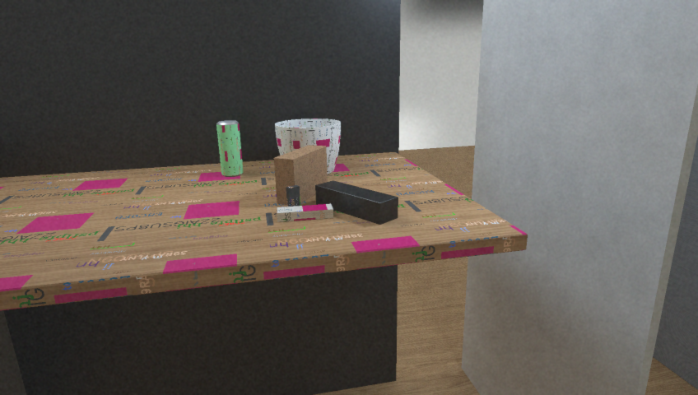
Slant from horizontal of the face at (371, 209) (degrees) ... 90
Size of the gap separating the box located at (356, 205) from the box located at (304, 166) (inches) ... 1.3
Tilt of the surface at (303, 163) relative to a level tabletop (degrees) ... 90
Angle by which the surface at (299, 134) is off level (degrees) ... 88
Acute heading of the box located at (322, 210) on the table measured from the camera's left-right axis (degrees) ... 9
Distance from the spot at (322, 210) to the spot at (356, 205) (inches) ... 2.5
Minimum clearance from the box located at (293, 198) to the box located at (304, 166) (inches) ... 1.2
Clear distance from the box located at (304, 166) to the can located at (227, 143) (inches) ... 8.3
